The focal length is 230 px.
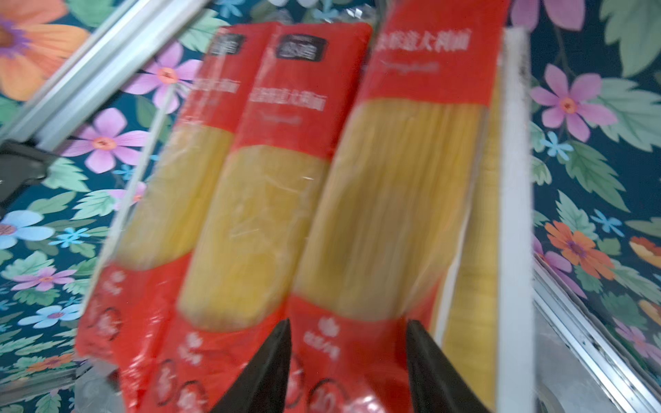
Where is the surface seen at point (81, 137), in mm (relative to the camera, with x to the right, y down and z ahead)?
(-325, -71, 282)

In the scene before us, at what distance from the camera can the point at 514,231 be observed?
103 mm

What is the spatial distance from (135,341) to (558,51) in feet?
1.184

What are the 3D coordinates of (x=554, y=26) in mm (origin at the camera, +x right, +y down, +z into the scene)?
(157, -123, 174)

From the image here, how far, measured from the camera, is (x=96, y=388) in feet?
2.053

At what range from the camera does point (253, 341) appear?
117 mm

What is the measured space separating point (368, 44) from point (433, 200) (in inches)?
4.10

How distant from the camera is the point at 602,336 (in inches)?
13.67

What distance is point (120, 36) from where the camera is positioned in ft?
0.697

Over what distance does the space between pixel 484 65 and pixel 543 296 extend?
425 millimetres

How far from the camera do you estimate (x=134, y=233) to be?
16.8 cm

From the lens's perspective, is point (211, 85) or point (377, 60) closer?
point (377, 60)

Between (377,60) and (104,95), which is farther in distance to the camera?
(104,95)

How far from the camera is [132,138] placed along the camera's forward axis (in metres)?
0.312

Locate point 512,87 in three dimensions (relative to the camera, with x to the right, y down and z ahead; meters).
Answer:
(0.085, -0.053, 0.118)

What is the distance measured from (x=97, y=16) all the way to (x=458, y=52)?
31.6 centimetres

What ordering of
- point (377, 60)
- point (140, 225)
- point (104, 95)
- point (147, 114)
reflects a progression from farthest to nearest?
point (147, 114) > point (104, 95) > point (140, 225) > point (377, 60)

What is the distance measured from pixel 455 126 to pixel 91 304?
10.33 inches

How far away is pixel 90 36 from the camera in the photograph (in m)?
0.214

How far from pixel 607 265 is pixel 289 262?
384 millimetres

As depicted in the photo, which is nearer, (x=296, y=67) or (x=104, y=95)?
(x=296, y=67)

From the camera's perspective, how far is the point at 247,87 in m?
0.168

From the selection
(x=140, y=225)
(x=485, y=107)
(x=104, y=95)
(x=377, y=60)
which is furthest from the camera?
(x=104, y=95)
